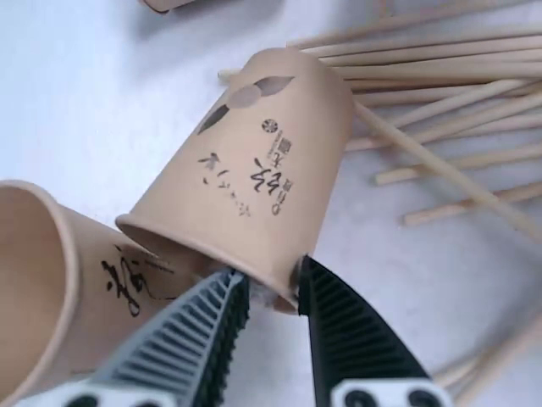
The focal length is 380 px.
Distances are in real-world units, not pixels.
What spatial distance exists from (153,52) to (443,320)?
0.630 ft

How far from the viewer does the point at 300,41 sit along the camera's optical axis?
0.182m

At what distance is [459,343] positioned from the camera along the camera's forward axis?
14.1cm

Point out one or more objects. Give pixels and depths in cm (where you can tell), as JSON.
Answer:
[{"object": "pinched cup", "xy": [253, 170], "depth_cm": 12.3}, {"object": "chopsticks", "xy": [441, 80], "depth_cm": 15.8}, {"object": "open cup", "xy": [47, 280]}]

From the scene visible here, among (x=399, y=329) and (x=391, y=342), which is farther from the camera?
(x=399, y=329)

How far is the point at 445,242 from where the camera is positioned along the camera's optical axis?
0.487ft

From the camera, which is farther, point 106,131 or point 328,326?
point 106,131

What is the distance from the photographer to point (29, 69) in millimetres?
247

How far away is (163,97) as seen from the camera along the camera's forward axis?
206 millimetres

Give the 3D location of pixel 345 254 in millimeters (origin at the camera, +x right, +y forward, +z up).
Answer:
(35, 160, -23)

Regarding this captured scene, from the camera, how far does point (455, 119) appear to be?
0.154m

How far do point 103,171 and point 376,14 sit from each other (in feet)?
0.516

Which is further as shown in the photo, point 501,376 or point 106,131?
point 106,131

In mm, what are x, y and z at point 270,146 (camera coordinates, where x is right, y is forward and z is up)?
(3, 127, 17)

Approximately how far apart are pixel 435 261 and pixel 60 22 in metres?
0.258

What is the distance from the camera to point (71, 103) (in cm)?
22.8

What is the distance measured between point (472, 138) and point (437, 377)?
9.1 centimetres

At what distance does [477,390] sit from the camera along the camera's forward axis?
0.134 metres
